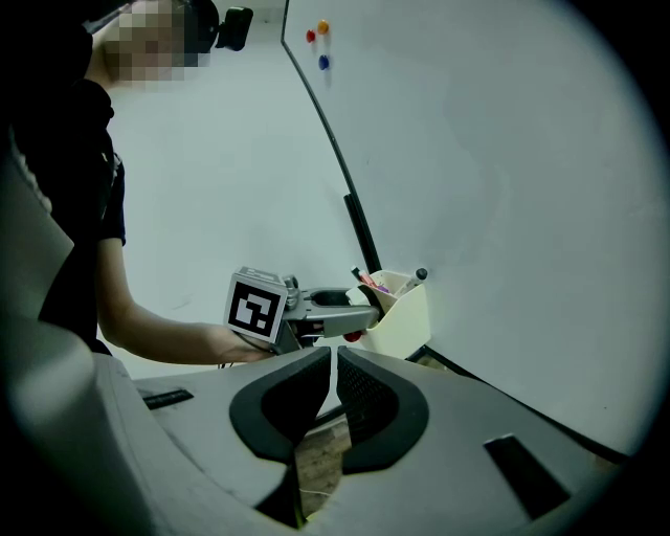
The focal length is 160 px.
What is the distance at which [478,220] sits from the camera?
10.7 centimetres

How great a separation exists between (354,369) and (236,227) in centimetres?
73.2

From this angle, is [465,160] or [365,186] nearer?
[465,160]

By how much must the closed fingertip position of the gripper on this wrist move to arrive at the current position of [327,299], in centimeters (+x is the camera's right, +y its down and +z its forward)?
(-0.7, 0.1, 15.0)

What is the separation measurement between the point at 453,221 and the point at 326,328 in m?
0.18

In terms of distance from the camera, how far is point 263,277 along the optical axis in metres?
0.18

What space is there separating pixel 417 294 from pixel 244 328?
21.7 centimetres

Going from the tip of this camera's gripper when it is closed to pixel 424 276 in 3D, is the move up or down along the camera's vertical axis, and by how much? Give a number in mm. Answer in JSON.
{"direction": "up", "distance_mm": 40}

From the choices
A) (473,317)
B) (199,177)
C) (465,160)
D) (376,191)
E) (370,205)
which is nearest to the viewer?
(465,160)

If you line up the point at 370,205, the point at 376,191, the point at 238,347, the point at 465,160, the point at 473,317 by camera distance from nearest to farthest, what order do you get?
1. the point at 465,160
2. the point at 473,317
3. the point at 238,347
4. the point at 376,191
5. the point at 370,205

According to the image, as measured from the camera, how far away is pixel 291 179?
0.68m

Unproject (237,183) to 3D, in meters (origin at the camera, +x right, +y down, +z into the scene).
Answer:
(-0.444, -0.377, 0.598)

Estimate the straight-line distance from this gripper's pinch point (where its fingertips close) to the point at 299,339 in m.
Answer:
0.10

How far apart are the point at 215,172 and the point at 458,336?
0.97m

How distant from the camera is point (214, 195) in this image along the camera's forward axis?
0.57 m

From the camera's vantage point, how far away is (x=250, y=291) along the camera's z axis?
0.502ft

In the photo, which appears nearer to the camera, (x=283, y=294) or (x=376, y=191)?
(x=283, y=294)

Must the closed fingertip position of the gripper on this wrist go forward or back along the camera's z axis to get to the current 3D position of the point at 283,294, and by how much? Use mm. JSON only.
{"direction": "forward", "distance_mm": 52}

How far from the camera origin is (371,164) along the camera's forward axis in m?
0.21

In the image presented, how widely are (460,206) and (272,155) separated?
32.42 inches

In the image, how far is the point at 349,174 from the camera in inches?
10.70

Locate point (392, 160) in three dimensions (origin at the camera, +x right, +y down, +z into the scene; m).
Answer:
(0.071, -0.133, 0.170)

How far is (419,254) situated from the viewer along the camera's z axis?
7.76 inches

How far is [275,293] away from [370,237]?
21.0 centimetres

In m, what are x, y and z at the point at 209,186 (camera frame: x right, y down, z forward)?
(-0.564, -0.361, 0.554)

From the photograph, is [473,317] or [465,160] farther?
[473,317]

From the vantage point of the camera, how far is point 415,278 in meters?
0.20
